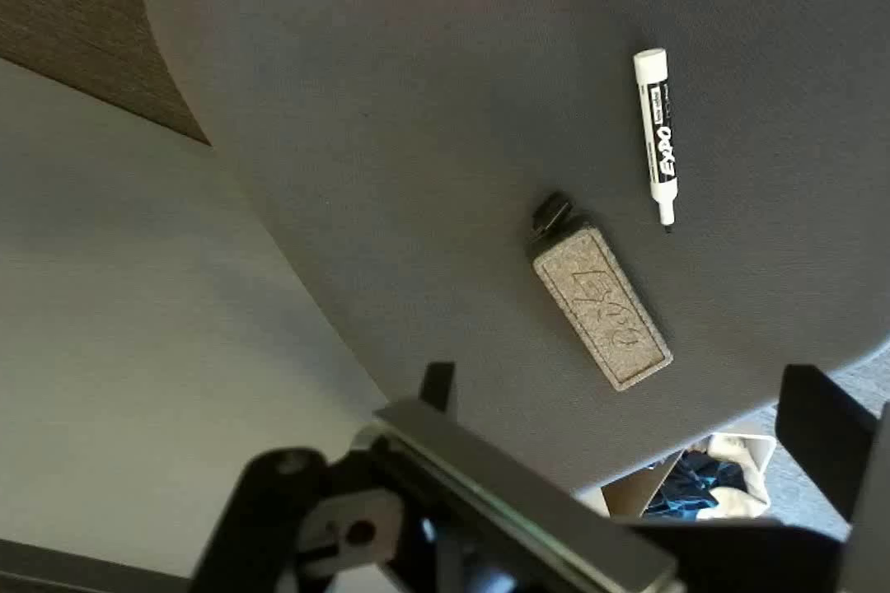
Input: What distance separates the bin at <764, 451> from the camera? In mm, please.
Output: 1184 mm, roughly.
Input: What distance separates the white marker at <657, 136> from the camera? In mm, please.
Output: 375 mm, roughly.
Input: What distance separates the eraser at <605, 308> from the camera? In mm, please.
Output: 411 mm, roughly.
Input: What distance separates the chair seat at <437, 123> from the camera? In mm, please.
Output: 376 mm, roughly.
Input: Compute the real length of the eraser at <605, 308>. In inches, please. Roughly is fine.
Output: Roughly 6 in at its longest.
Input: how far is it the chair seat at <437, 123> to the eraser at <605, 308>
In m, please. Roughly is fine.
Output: approx 0.16 m
